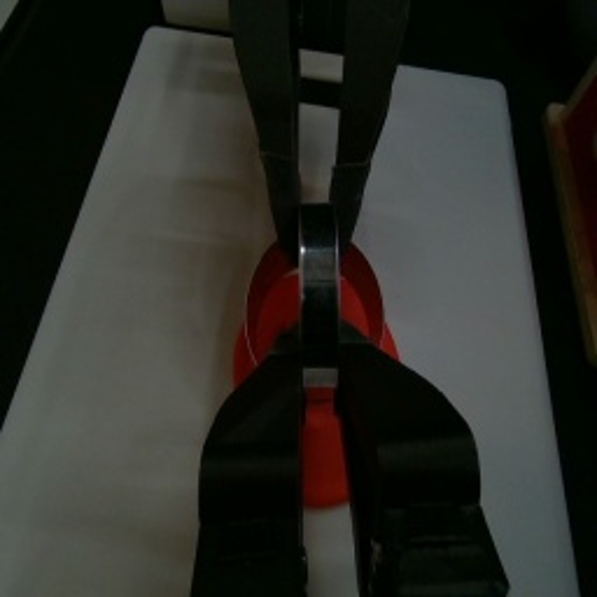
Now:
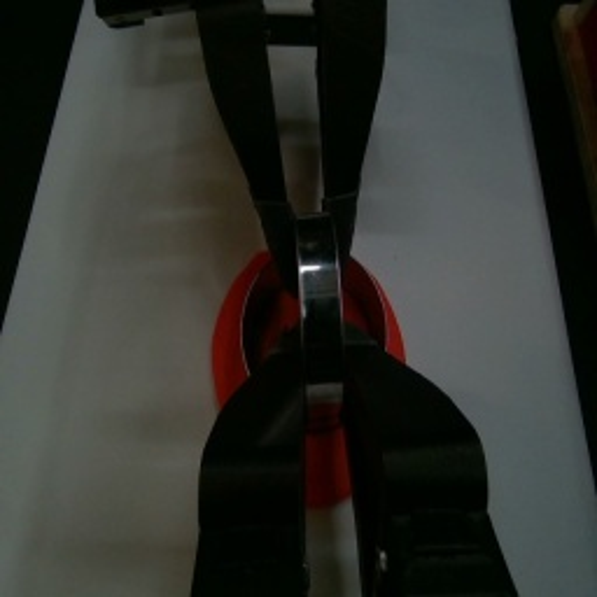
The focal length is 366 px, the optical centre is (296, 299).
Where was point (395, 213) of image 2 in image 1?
[378, 271]
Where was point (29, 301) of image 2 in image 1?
[65, 311]
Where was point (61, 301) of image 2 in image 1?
[93, 314]
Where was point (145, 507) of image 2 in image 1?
[152, 495]
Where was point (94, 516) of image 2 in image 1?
[107, 499]
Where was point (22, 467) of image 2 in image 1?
[47, 450]
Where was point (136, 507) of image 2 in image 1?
[144, 494]
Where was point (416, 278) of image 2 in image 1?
[393, 326]
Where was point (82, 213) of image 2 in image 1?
[117, 244]
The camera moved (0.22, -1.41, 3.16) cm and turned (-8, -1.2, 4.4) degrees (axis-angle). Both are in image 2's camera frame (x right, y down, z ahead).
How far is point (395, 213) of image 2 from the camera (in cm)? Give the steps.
In image 1: (378, 271)
Lens distortion: small, but non-square pixels can throw off triangulation
Estimated depth ≈ 17.5 cm
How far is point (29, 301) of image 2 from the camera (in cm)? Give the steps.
In image 1: (65, 311)
Lens distortion: small
Corrected for the turn = (65, 311) rotated by (8, 1.2, -4.4) degrees = (75, 277)
Shift in x = 75 - 29 = 46 px
Pixels from centre = 75 - 296 = -221 px
Depth = (focal length * move right - pixels from centre * move ahead) / shift = (366 * 0.22 - (-221) * 3.16) / 46 = (80.52 - (-698.36)) / 46 = 778.88 / 46 = 16.9 cm
